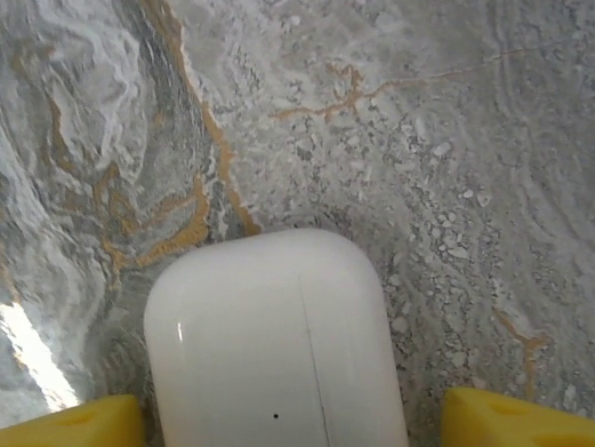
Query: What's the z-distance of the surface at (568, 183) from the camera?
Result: 0.096m or so.
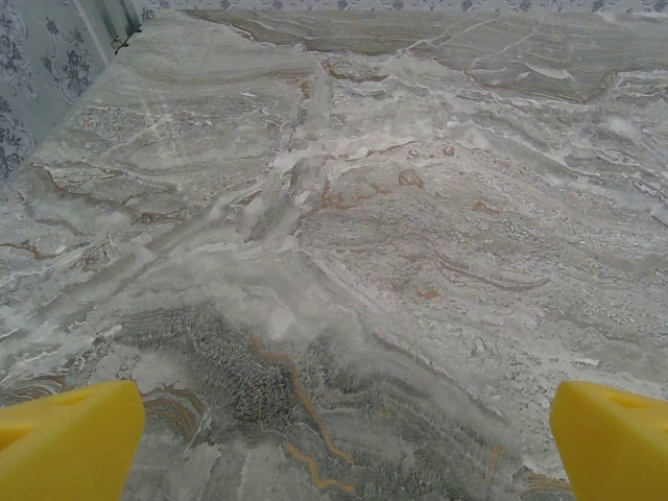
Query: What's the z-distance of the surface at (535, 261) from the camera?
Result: 0.190m or so.
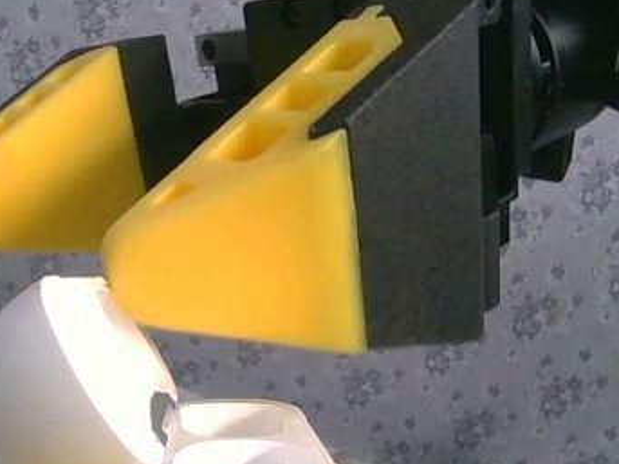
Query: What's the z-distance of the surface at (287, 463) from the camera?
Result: 0.069m or so.
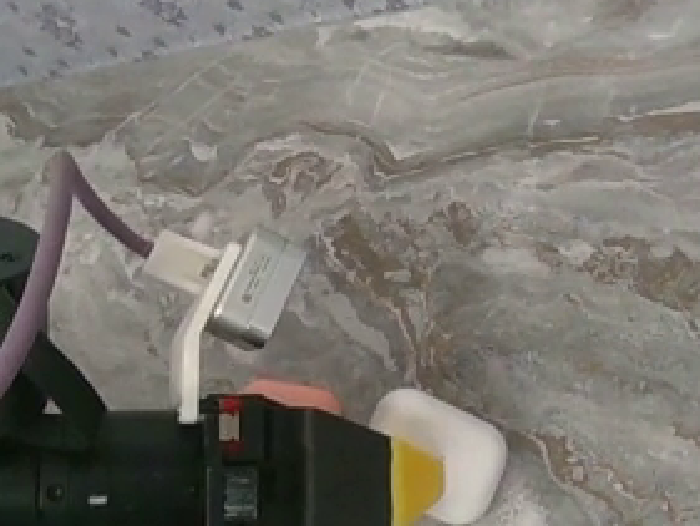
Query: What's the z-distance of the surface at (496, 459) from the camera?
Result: 0.394m or so.
